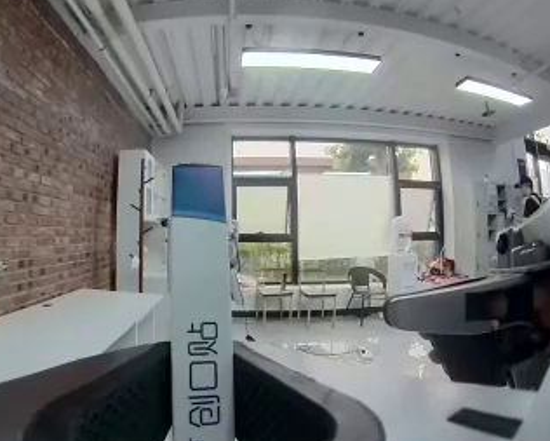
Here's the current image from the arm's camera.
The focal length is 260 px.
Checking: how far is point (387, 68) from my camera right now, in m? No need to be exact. Approx. 2.8 m.
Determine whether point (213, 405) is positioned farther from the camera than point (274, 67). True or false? False.
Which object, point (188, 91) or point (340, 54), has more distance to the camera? Point (188, 91).
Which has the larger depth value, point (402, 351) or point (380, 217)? Point (380, 217).
